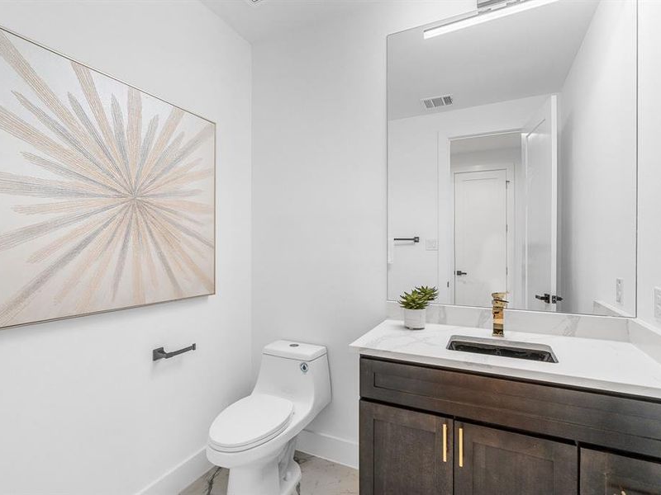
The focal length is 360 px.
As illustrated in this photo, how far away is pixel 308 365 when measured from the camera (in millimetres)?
1952

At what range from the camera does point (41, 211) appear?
49.4 inches

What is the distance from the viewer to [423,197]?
6.16ft

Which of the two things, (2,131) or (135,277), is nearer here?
(2,131)

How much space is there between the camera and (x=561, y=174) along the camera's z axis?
62.9 inches

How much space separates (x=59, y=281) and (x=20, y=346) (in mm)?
246

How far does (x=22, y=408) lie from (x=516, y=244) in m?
2.09

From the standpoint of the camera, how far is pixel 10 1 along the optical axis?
121 centimetres

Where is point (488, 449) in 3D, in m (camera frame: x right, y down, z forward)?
(0.53, 0.67, 1.19)

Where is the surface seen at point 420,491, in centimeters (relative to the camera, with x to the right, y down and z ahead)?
(33, 89, 130)

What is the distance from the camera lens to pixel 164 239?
5.69 feet

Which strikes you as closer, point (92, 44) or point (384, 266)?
point (92, 44)

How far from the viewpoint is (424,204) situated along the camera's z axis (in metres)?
1.87

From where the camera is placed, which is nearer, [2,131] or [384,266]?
[2,131]

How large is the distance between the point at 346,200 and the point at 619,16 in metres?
1.39

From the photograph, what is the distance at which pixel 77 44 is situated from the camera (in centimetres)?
140

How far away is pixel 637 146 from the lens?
1.34 m

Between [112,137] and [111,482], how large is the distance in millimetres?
1461

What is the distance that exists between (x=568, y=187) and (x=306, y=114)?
56.9 inches

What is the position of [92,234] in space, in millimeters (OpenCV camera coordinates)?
(-948, -51, 1415)

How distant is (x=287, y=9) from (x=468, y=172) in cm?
137

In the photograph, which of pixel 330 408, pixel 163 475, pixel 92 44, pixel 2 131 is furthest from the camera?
pixel 330 408

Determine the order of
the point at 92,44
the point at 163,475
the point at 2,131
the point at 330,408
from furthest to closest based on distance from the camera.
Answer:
1. the point at 330,408
2. the point at 163,475
3. the point at 92,44
4. the point at 2,131
